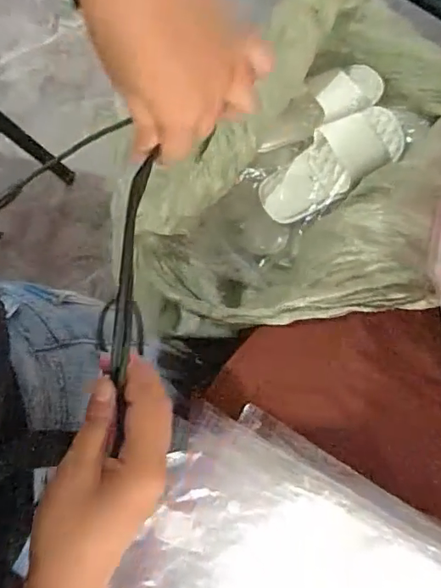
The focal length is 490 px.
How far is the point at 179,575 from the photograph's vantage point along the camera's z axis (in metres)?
0.53

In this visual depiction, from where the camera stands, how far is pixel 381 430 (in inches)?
22.74

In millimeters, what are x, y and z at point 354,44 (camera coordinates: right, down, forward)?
(208, -385, 740)

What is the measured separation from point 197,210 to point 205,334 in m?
0.26

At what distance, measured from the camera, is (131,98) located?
26.8 cm

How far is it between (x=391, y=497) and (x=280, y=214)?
0.41 metres

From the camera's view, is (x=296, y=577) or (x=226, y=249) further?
(x=226, y=249)

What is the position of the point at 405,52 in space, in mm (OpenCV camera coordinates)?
(268, -348, 687)

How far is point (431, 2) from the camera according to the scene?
85.9cm

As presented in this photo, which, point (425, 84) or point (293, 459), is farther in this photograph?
point (425, 84)

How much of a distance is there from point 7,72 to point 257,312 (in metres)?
1.13

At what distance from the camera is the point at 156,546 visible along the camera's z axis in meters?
0.54

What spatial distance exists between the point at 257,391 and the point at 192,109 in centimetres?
41.1

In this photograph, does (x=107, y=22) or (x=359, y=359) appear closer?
(x=107, y=22)

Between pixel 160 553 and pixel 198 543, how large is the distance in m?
0.05

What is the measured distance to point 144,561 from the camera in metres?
0.54

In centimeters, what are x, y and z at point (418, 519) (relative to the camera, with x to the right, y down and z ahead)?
(20.5, 23.1, 50.9)

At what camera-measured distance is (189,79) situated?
0.25 m

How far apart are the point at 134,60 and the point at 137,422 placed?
0.20m

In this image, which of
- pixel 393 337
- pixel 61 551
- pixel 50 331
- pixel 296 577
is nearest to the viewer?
pixel 61 551

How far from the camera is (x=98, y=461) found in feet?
0.91

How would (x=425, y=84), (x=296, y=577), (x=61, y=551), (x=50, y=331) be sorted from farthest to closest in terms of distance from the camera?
(x=425, y=84), (x=296, y=577), (x=50, y=331), (x=61, y=551)

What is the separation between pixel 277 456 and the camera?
0.53 m
